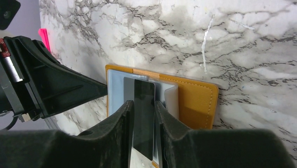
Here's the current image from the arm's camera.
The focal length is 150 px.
Work out which of the card holder @ [196, 101] and the credit card @ [139, 89] is closer to the camera.
The card holder is in front.

How far into the scene is the surface at [248, 28], counting from the camera (inches)?
Estimated at 3.9 inches.

Please report the distance between the lens and the surface at [254, 112]. Answer in inches.
4.1 inches or so.

What's the range from the camera to the surface at [40, 94] (inches)?
7.1 inches.

